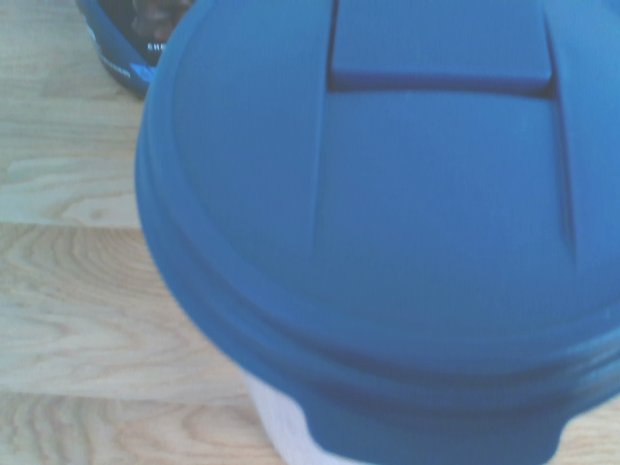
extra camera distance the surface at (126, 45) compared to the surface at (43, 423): 6.5 cm
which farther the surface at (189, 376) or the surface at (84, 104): The surface at (84, 104)
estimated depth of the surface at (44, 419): 29.8 cm
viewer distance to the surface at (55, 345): 31.9 cm
